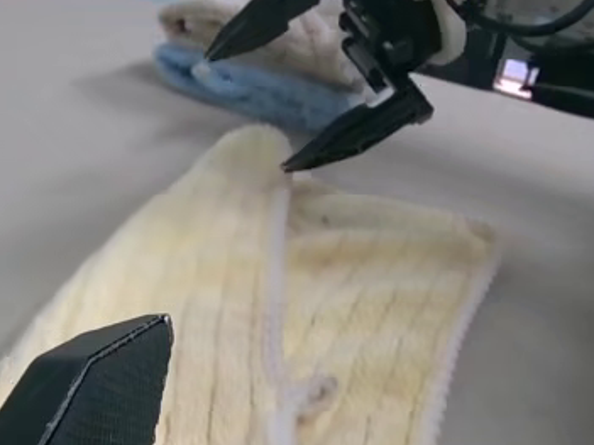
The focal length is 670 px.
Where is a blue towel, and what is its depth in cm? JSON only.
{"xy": [280, 98], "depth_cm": 46.3}
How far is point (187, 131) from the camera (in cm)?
43.1
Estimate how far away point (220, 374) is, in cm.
21.7
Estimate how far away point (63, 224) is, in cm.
30.1
